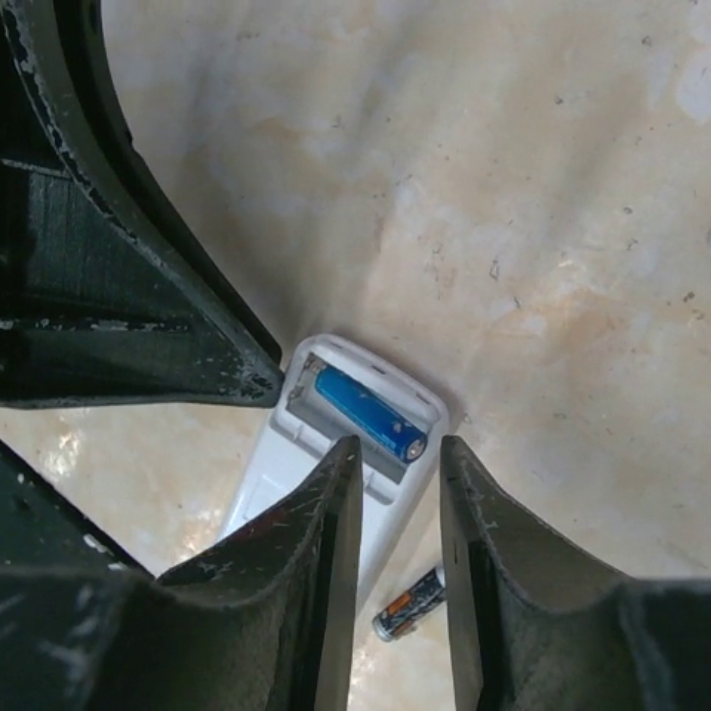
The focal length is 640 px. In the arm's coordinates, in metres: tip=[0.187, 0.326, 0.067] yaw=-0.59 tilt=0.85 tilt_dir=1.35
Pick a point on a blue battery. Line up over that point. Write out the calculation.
Blue battery: at (381, 422)
Going straight down, the gripper lands at: (471, 412)
Offset right in the image ≈ -0.021 m
Offset up in the image ≈ -0.001 m
Image right, in the arm's axes = (cos(yaw), sin(yaw)) = (cos(-0.59), sin(-0.59)) = (0.831, -0.556)
Image up, in the arm's axes = (-sin(yaw), cos(yaw)) = (0.556, 0.831)
Move = offset right × image right + offset up × image up = -0.021 × (0.831, -0.556) + (-0.001) × (0.556, 0.831) = (-0.018, 0.011) m
Goal = tip + move = (0.187, 0.326) + (-0.018, 0.011) = (0.169, 0.337) m
Distance to move = √((-0.018)² + 0.011²) = 0.021 m
Lined up before moving (within 0.02 m)? 0.021 ≥ 0.02, so no
